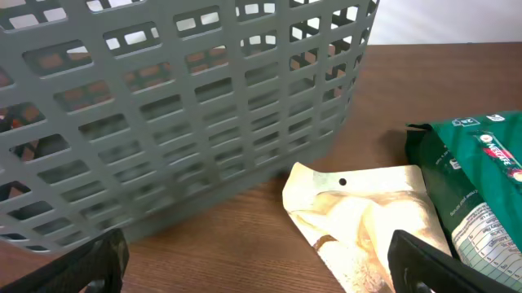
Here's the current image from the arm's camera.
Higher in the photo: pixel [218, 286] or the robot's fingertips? the robot's fingertips
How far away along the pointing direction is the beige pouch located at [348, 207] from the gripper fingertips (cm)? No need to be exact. 10 centimetres
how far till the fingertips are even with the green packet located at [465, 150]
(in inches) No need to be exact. 5 inches
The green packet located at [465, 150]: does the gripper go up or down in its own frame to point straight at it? down
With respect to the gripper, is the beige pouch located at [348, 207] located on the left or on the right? right
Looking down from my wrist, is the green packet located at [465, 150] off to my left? no
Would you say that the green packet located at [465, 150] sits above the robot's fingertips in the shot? yes
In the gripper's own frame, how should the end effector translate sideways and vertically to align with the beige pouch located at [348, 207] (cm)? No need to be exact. right 7 centimetres and down 6 centimetres
